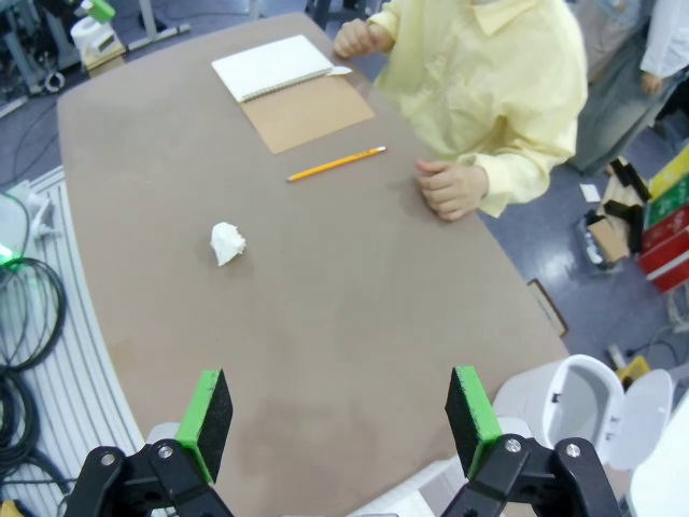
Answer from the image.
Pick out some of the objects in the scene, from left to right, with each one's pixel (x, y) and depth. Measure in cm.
- black cable: [37, 458]; 47.2 cm
- black cable: [40, 351]; 54.4 cm
- crumpled white paper: [226, 240]; 50.0 cm
- spiral notebook: [286, 88]; 67.1 cm
- white trash bin: [579, 395]; 45.0 cm
- yellow box: [638, 366]; 134.1 cm
- red box: [665, 265]; 161.6 cm
- yellow box: [670, 177]; 183.0 cm
- green box: [676, 197]; 167.6 cm
- red box: [678, 220]; 152.4 cm

